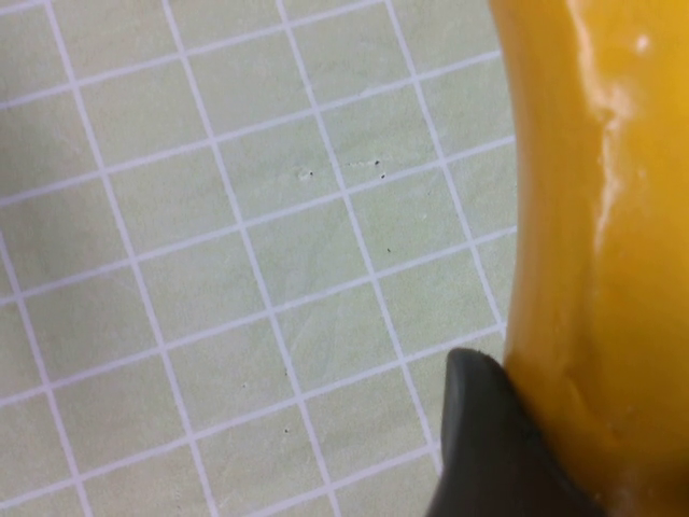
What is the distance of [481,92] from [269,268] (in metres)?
0.127

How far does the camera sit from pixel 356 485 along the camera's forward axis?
0.281 m

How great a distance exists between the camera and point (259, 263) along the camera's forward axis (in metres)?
0.284

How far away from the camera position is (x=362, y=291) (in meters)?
0.288

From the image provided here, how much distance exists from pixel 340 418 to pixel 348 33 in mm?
172

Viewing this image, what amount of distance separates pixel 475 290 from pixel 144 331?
0.476 ft

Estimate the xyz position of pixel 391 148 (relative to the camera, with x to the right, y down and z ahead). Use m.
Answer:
(0.023, -0.056, 0.295)

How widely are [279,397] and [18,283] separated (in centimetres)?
11.8

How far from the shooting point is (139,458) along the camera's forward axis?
0.272m

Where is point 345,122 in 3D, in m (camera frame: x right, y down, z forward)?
(0.002, -0.068, 0.293)

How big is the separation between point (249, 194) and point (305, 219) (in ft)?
0.088

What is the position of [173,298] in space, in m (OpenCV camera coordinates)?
(-0.071, 0.011, 0.279)

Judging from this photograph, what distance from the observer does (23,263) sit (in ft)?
0.897

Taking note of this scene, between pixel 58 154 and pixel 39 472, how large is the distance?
13.2cm

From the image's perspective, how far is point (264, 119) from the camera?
0.951ft

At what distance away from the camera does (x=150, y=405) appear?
274 mm

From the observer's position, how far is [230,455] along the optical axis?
0.906ft

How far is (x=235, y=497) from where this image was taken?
0.275 meters
